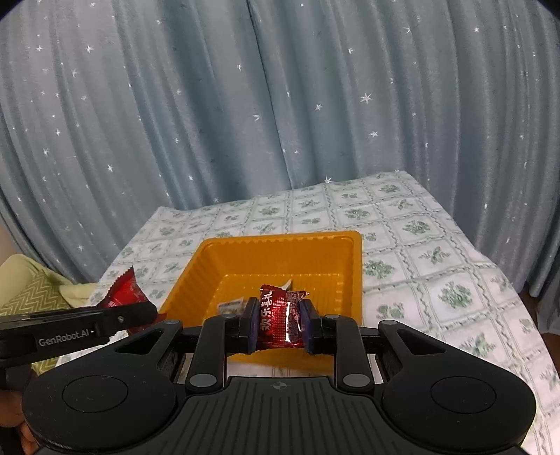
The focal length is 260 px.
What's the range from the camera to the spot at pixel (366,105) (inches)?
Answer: 23.2 inches
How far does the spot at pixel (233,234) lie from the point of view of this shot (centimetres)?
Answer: 58.7 centimetres
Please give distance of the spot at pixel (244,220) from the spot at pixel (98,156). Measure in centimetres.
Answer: 58.2 centimetres
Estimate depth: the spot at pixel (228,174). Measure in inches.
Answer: 30.8 inches
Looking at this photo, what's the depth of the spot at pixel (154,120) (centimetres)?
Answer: 65.3 centimetres
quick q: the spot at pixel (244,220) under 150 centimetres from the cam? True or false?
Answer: true
